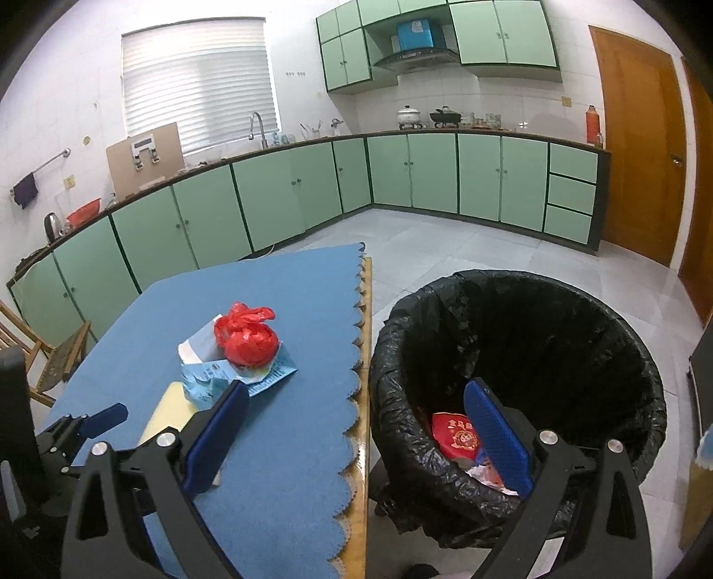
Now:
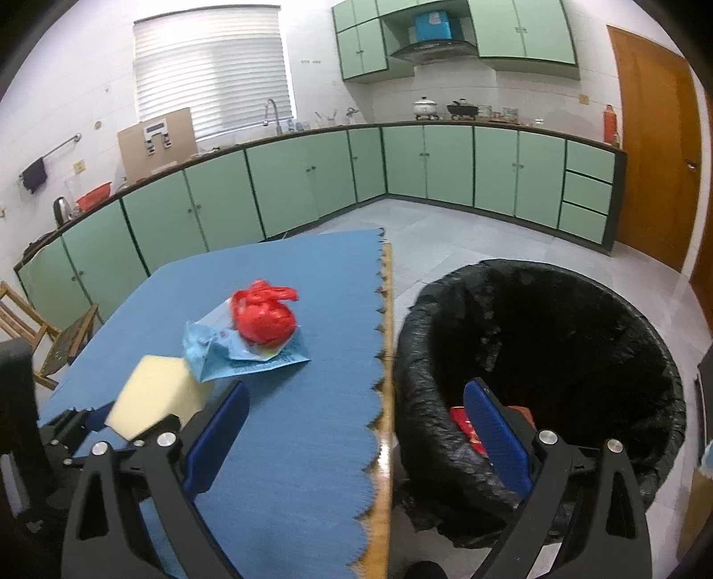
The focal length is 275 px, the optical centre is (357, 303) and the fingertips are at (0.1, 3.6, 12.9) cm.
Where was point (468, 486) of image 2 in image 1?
[437, 487]
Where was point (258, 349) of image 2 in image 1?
[248, 371]
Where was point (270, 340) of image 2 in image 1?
[257, 362]
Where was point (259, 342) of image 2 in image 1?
[247, 365]
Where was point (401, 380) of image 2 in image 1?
[375, 390]
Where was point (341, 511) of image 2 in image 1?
[322, 511]
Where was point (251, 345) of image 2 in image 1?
[240, 369]
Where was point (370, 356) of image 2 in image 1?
[347, 368]
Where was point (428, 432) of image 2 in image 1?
[399, 438]
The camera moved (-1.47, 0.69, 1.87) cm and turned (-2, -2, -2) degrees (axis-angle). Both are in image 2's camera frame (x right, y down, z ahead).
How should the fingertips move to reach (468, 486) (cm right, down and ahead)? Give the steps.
Match in image 1: (437, 487)
Lens distortion: too large to triangulate
Estimated depth: about 13.1 cm
Right of the camera: about 6.9 cm
Down from the camera: about 11.3 cm
Offset = (right, down, depth) - fingertips = (6.9, 11.3, 13.1) - (0.1, 3.6, 12.9) = (6.8, 7.7, 0.2) cm
If I closed now, would that point be between the fingertips? no
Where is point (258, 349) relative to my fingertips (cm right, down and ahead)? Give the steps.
Match in image 1: (248, 371)
Lens distortion: small
Corrected for the turn = (248, 371) rotated by (2, 2, 2) degrees = (258, 356)
Parallax in y = 356 - 349 = 7 px, too small to triangulate
Estimated depth: about 23.3 cm
Right of the camera: about -8.8 cm
Down from the camera: about 4.2 cm
Offset = (right, down, depth) - fingertips = (-8.8, 4.2, 23.3) - (0.1, 3.6, 12.9) = (-8.9, 0.6, 10.4) cm
If I closed now, would that point be between the fingertips? no
